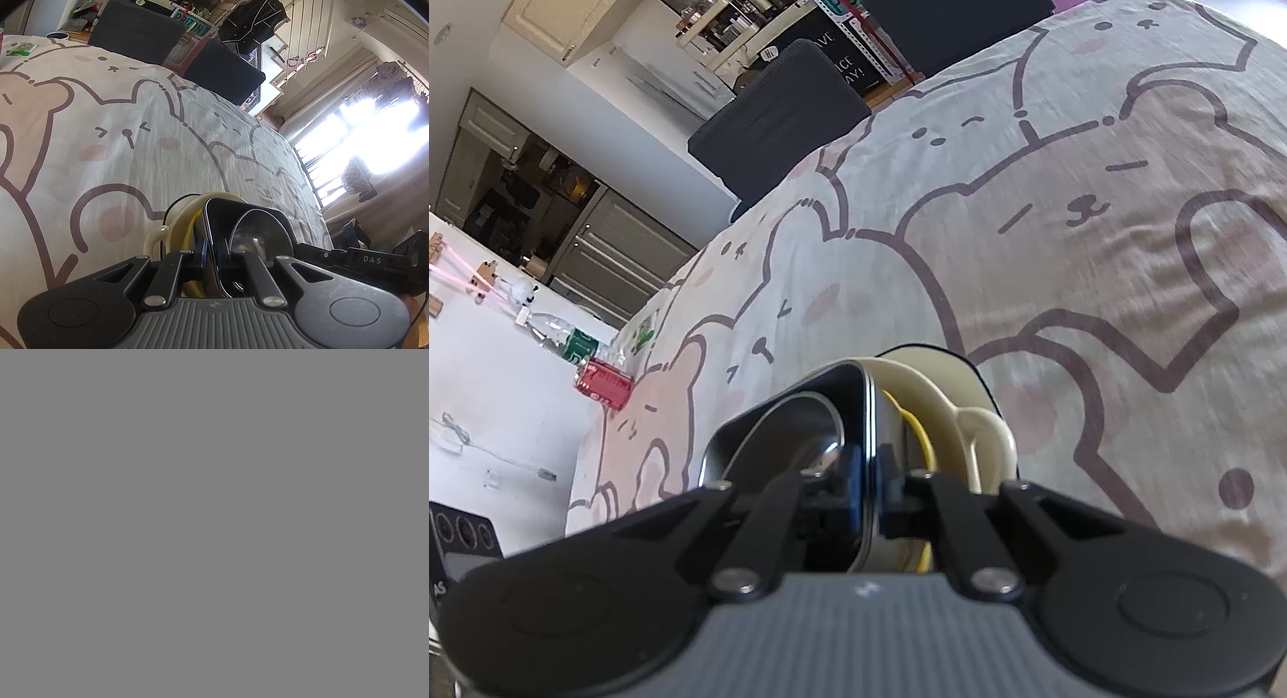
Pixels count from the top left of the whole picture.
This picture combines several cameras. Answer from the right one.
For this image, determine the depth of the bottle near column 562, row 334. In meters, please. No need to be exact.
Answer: Approx. 0.64 meters
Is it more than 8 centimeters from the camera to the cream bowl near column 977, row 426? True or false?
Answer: True
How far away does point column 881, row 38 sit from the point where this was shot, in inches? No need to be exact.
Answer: Approx. 63 inches
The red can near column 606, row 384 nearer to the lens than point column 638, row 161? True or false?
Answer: True
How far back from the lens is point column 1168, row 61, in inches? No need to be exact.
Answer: Approx. 11 inches
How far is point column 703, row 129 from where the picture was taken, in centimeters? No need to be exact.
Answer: Approx. 88 centimeters
